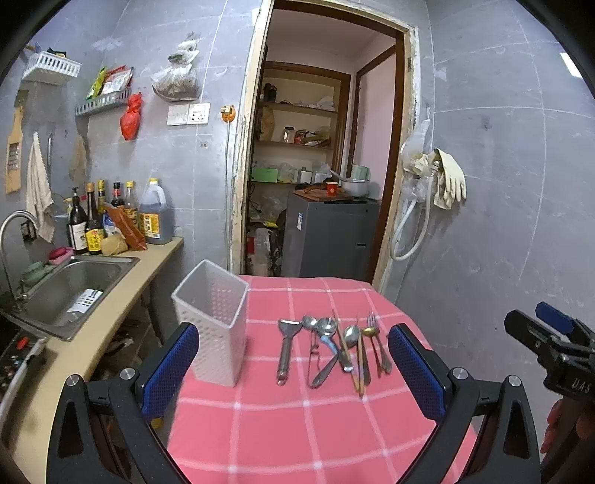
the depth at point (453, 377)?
6.1 centimeters

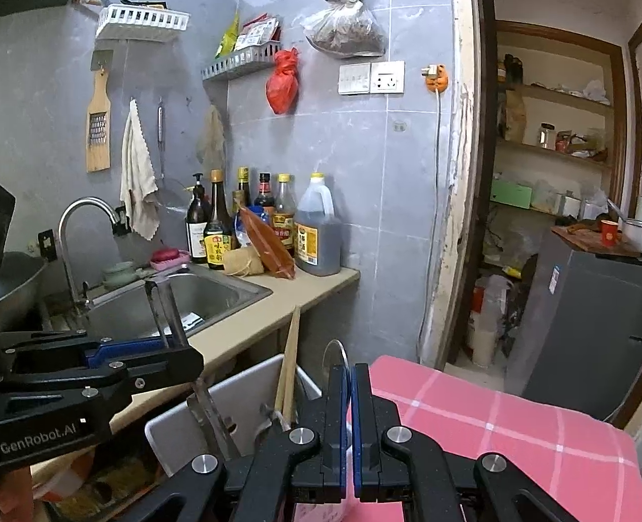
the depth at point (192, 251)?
86.0 centimeters

